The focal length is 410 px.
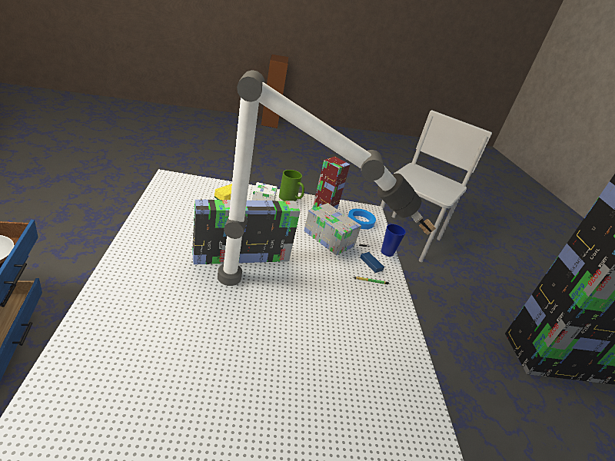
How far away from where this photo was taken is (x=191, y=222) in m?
1.376

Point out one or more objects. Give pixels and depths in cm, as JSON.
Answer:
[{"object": "block", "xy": [372, 262], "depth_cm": 136.2}, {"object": "cup", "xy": [392, 239], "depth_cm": 139.2}, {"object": "box", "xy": [331, 182], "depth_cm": 149.9}]

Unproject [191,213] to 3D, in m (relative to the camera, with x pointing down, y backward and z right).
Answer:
(-0.060, -1.420, -0.400)

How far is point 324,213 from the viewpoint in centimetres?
141.7

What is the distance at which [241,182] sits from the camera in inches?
39.02

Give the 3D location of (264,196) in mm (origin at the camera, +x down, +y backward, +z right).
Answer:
(-122, -1465, -152)

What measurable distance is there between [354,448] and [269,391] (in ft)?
0.701

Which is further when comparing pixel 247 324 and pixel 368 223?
pixel 368 223

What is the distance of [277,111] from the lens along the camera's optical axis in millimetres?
889

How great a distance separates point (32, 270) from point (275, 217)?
5.073ft

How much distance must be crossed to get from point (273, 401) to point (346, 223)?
668mm

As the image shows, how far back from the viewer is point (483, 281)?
2728mm

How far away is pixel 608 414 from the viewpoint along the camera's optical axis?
2.012m

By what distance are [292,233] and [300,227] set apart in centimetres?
24.2

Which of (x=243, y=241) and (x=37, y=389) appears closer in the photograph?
(x=37, y=389)

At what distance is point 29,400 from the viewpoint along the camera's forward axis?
2.616ft

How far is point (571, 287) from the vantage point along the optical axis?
6.278ft

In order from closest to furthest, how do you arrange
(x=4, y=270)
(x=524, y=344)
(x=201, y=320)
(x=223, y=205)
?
(x=201, y=320), (x=223, y=205), (x=4, y=270), (x=524, y=344)
